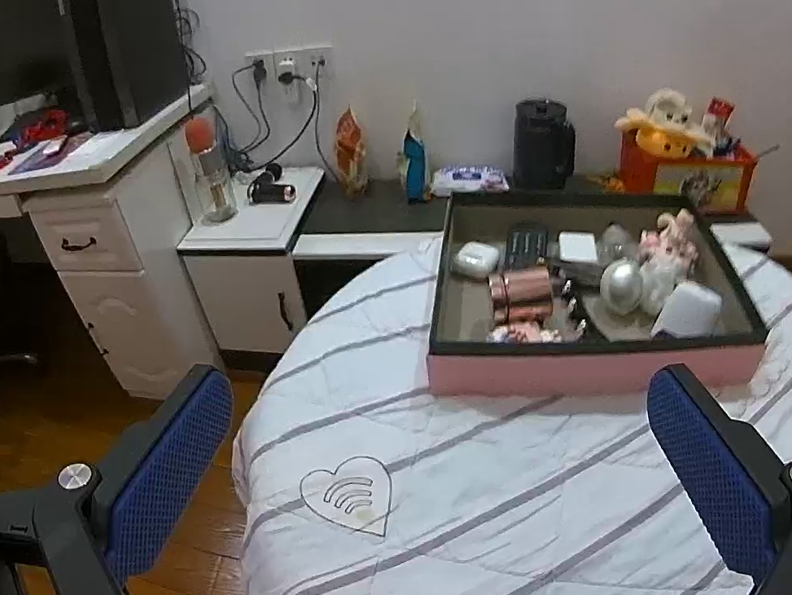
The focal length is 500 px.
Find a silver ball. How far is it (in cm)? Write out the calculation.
Location: (621, 286)
Edge pixels: (620, 260), (620, 315)
Size in the image = 315 - 260 = 55 px
True size ≈ 5.1 cm
Depth = focal length * true size / size in the image = 500 * 5.1 / 55 = 46.4 cm
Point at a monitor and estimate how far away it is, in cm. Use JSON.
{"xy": [28, 46], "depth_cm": 105.8}
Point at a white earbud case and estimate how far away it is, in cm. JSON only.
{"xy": [476, 257], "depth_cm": 50.8}
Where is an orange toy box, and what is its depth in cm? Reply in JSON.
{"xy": [683, 175], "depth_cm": 111.3}
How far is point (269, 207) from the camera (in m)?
1.222
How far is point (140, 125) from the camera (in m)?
1.009
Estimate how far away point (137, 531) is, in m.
0.062
